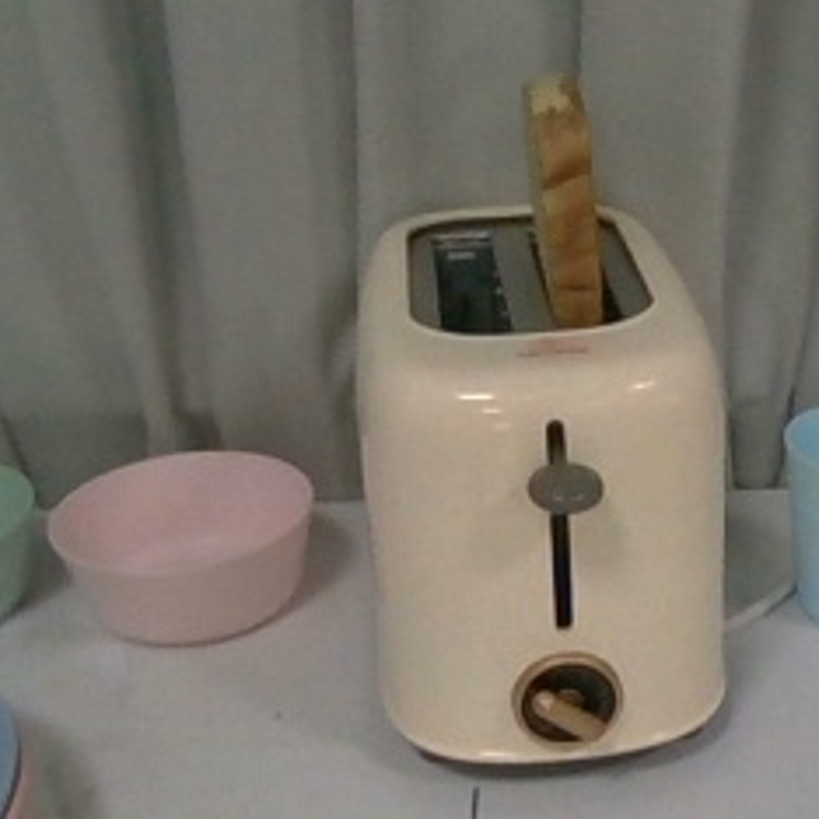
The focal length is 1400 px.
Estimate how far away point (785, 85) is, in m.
0.609
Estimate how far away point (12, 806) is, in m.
0.460
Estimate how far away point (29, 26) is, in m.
0.580
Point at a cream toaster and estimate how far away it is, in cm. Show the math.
Location: (544, 467)
Edge pixels: (366, 495), (726, 472)
Size in pixels = √((726 - 366)² + (495 - 472)²) = 361 px
True size ≈ 12.6 cm
Depth = focal length · true size / size in pixels = 1400 · 12.6 / 361 = 48.9 cm
